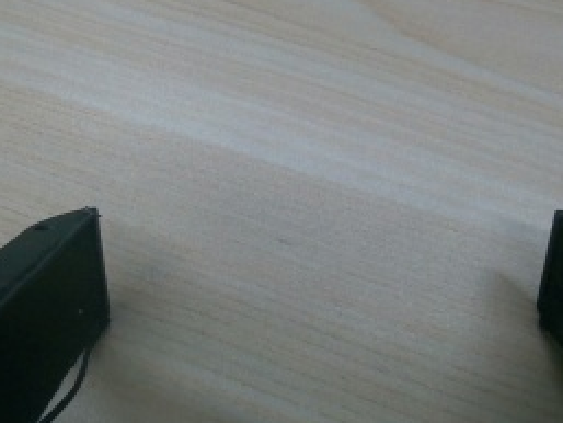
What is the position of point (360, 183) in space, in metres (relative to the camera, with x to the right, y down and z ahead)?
(0.019, -0.007, 0.115)

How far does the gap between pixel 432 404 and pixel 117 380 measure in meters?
0.06

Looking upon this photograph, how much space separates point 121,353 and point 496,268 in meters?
0.08

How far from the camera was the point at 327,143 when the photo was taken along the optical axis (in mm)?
119

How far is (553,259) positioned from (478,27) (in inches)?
3.29

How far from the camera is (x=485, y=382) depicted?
0.313 ft

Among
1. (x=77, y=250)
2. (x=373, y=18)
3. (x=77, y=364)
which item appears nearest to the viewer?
(x=77, y=250)

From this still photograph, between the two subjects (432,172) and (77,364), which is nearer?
(77,364)

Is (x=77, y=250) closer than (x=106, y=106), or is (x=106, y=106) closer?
(x=77, y=250)

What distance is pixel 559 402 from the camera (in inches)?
3.69

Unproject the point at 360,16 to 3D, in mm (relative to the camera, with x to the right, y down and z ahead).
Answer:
(23, -58, 139)

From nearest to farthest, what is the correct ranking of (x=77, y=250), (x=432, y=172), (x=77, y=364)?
1. (x=77, y=250)
2. (x=77, y=364)
3. (x=432, y=172)

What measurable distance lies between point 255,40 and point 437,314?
8.8cm

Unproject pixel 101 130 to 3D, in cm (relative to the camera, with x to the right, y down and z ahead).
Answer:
(-4.6, -2.1, 12.0)

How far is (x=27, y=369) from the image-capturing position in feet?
0.21

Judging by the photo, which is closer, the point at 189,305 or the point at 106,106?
the point at 189,305

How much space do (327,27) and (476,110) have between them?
0.158ft

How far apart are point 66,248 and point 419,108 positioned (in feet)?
0.30

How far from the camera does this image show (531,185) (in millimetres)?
115

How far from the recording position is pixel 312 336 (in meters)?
0.10

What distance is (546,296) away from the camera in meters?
0.09

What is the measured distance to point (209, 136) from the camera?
4.72 inches

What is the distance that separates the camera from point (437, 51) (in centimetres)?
13.3
